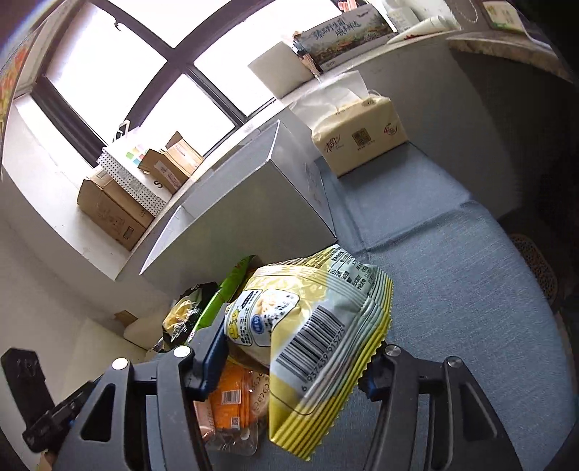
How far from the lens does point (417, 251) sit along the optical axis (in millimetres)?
173

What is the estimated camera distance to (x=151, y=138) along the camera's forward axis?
2.856 ft

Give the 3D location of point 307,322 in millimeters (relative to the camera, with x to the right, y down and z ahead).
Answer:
(8, 24, 73)

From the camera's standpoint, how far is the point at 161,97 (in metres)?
0.74

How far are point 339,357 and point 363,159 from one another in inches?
12.19

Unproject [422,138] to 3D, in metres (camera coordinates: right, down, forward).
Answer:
(0.238, -0.195, 0.295)

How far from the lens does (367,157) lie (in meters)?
0.30

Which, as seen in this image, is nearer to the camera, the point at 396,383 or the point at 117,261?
the point at 396,383

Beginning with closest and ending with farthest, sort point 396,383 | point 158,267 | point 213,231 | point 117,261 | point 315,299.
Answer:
point 396,383 < point 315,299 < point 213,231 < point 158,267 < point 117,261

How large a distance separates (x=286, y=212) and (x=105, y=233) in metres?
1.06

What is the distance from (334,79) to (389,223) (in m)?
0.23

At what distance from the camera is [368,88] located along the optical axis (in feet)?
1.05

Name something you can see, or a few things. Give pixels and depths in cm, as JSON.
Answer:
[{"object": "yellow snack bag", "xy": [315, 333], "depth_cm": 7.1}, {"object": "box", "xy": [246, 214], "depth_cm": 22.4}, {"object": "tissue pack", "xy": [362, 138], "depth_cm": 27.8}]

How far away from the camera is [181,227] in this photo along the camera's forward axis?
0.43 meters

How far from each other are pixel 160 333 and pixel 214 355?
1053 mm

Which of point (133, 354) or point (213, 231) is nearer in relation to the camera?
point (213, 231)

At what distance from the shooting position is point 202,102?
80.5cm

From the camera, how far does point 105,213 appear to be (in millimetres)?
748
